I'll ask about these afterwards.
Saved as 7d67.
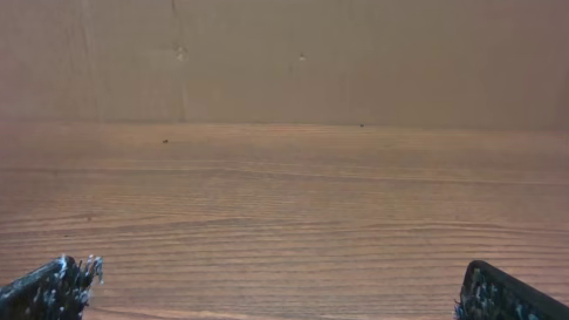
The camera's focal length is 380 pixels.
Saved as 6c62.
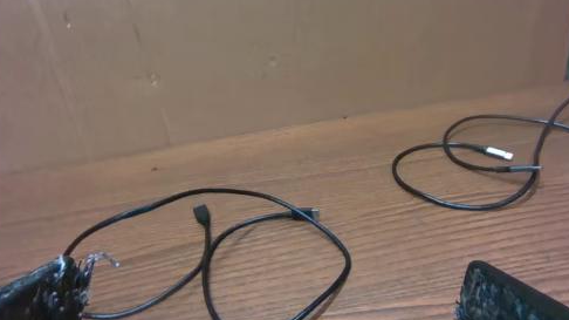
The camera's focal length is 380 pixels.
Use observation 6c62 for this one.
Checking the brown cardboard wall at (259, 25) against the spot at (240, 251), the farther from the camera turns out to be the brown cardboard wall at (259, 25).
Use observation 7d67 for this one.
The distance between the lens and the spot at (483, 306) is 88 millimeters.
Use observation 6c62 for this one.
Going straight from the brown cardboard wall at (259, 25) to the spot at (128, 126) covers 275 millimeters.
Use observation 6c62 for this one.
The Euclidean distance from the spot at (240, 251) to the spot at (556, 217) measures 300 millimeters.
